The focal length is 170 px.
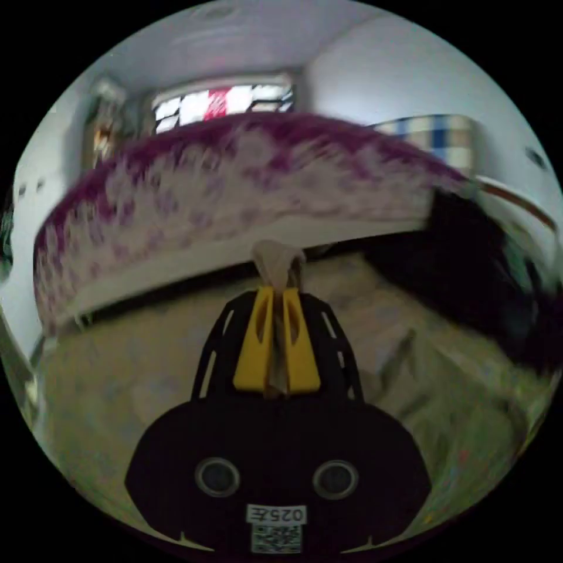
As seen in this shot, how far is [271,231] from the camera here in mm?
369

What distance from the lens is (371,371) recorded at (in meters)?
0.352
